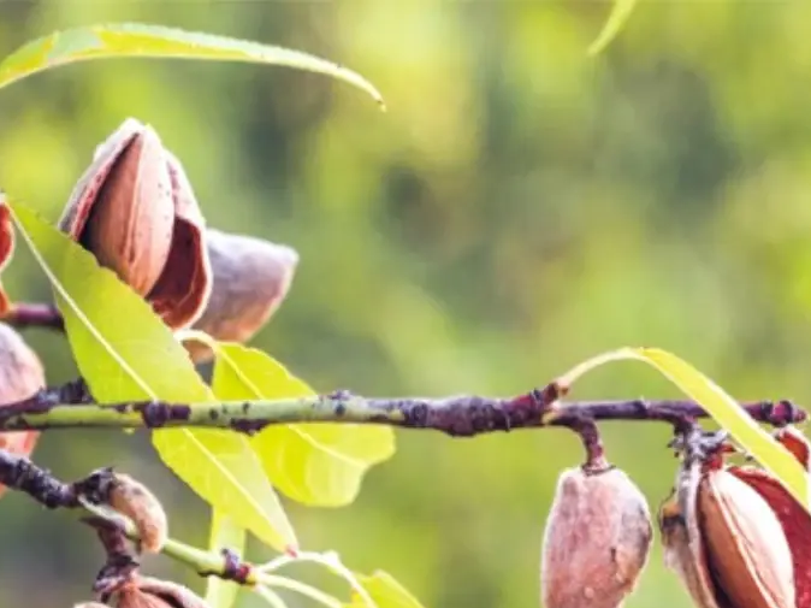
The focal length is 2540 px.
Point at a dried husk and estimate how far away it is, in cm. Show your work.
Position in the image: (143, 223)
Endpoints: (105, 141), (190, 324)
Span in pixels = sqrt((190 - 105)**2 + (324 - 141)**2) = 202 px
Real span ~ 3.6 cm
Distance = focal length * real span / span in pixels = 2540 * 3.6 / 202 = 45.3 cm
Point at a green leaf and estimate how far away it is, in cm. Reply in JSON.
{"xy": [135, 45], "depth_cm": 45.8}
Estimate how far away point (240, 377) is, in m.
0.491
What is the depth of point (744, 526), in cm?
42.1
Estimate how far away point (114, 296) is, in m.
0.441
